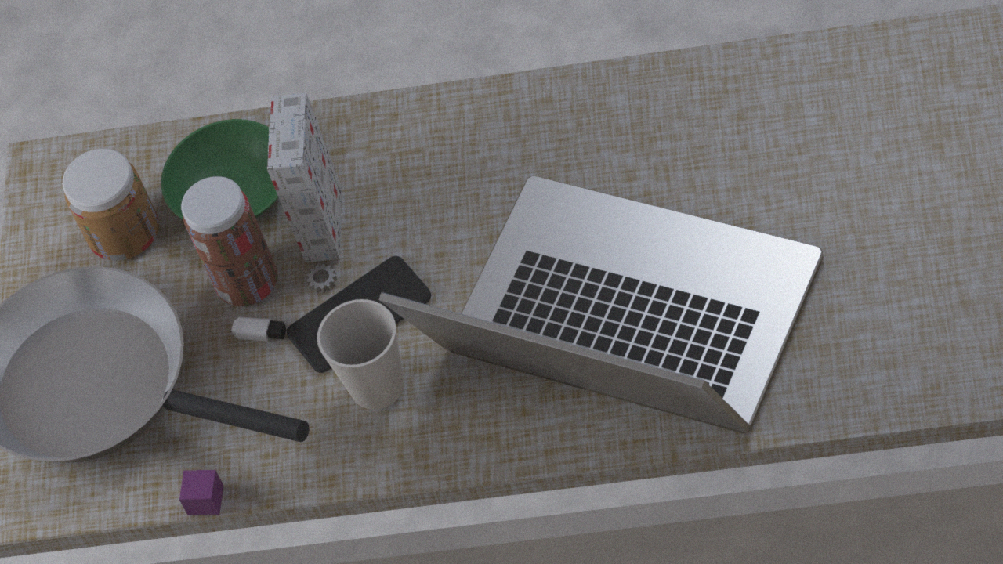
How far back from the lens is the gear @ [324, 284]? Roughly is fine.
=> 3.0 m
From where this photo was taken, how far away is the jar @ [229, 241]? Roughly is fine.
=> 2.9 m
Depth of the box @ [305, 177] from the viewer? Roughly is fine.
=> 2.9 m
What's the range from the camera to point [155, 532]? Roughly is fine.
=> 2.9 m
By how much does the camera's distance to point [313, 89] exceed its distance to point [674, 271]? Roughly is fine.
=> 1.2 m
